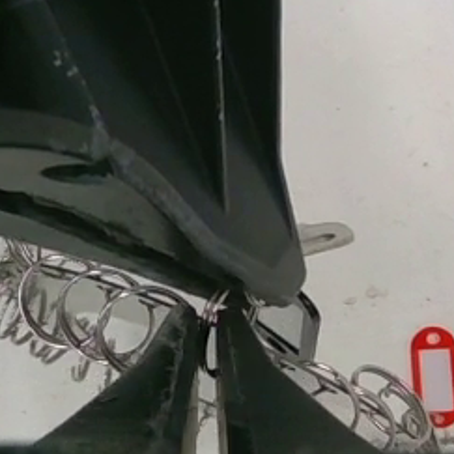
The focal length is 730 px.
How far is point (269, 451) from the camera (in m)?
0.077
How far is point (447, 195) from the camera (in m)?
0.393
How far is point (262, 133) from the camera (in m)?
0.137
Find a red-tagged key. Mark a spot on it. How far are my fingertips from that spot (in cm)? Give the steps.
Where the fingertips would meet: at (208, 321), depth ~ 14.9 cm
Red-tagged key: at (434, 350), depth ~ 35.7 cm
Forward = object depth - fingertip depth = 35.7 - 14.9 = 20.8 cm
Right of the fingertips ~ 10.9 cm
Down from the fingertips ~ 3.9 cm
Distance = sqrt(forward**2 + right**2 + down**2) = sqrt(20.8**2 + 10.9**2 + 3.9**2) = 23.8 cm
